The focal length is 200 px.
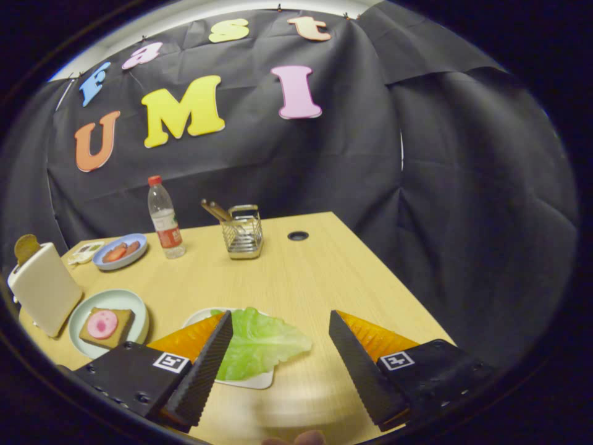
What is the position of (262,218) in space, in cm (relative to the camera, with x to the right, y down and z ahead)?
(-13.5, -1.9, 79.7)

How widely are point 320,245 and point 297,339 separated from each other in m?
0.30

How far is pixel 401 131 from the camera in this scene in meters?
0.65

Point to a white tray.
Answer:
(252, 381)

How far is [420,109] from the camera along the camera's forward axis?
1.627 feet

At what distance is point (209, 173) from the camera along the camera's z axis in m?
0.69

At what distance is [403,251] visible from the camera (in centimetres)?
78.9

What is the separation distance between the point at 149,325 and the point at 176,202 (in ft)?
2.00

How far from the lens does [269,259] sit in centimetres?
43.0

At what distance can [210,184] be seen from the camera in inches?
27.63

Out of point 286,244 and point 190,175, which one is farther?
point 190,175

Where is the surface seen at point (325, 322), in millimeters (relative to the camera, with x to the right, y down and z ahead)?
(44, 160, 244)

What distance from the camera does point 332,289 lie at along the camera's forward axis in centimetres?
31.8

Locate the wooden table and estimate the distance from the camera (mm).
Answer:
(301, 279), 356 mm

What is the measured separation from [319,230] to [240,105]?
607 mm

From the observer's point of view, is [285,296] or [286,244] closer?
[285,296]

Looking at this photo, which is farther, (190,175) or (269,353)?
(190,175)

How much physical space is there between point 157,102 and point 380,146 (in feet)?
3.18

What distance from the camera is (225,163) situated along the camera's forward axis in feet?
2.26
